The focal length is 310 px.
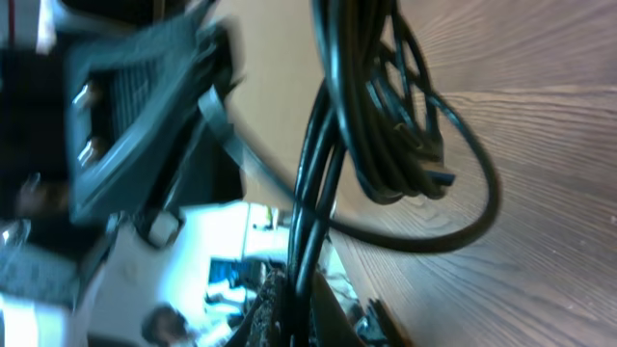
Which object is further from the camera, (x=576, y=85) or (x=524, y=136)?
(x=524, y=136)

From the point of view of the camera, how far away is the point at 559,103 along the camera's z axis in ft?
0.888

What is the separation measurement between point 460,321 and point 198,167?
36.0 cm

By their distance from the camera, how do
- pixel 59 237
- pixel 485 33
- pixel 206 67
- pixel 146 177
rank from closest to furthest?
pixel 206 67 → pixel 146 177 → pixel 59 237 → pixel 485 33

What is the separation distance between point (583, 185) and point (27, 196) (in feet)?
1.134

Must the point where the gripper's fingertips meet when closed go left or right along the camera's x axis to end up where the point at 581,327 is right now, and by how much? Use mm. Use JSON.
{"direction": "right", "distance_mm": 202}

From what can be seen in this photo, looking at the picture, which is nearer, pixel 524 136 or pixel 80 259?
pixel 80 259

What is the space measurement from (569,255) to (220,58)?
0.975 feet

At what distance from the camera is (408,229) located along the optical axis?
1.620 feet

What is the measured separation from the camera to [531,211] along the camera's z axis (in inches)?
11.10

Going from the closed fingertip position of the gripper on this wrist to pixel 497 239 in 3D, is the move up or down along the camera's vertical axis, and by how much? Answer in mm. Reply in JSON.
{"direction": "down", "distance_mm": 34}

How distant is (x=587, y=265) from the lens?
0.230 metres

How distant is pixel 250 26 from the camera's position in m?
0.810

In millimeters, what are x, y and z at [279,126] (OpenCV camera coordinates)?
(-75, -127, 879)

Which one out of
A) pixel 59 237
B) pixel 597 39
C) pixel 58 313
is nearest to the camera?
pixel 59 237

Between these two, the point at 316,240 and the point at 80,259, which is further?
the point at 80,259

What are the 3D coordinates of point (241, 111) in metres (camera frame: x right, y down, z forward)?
(-0.175, -0.165, 0.854)

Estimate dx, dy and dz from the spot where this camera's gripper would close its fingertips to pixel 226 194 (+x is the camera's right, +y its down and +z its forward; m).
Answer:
(-0.039, -0.024, 0.059)

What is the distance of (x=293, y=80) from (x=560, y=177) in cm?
69.9

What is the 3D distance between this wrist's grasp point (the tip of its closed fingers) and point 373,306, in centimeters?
51.7

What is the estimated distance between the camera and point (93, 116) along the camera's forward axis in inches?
4.55

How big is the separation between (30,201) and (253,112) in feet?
2.498

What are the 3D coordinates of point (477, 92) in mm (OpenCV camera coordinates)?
(210, -98, 380)

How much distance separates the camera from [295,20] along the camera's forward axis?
0.826 metres

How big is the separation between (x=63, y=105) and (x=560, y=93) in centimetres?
35.7

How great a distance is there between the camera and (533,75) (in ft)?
0.992

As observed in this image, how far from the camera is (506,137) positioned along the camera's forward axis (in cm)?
32.4
